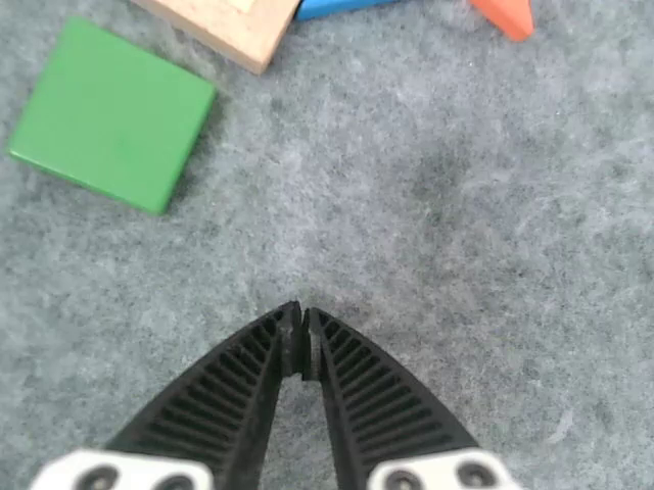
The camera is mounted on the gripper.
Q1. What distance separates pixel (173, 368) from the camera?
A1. 12.1 cm.

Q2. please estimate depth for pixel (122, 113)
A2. 10.8 cm.

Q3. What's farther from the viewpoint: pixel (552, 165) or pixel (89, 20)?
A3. Pixel (552, 165).

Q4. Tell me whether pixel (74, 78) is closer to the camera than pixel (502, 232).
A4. Yes.

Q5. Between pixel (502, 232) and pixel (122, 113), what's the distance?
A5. 11.5 cm.

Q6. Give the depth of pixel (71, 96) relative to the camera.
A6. 10.5 cm.

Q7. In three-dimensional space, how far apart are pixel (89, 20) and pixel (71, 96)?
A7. 2.3 cm.

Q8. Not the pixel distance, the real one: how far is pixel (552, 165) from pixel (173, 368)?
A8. 13.4 cm.

